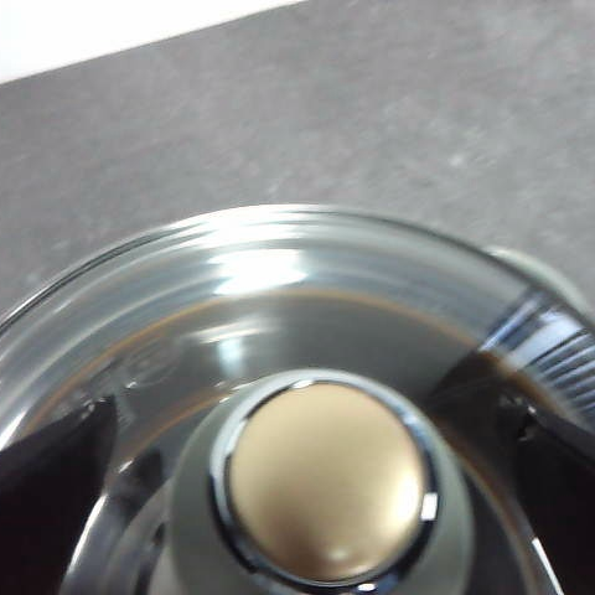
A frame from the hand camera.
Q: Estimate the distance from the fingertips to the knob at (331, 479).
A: 24 mm
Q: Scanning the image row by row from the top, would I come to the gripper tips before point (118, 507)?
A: yes
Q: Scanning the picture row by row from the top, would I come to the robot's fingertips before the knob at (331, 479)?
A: yes
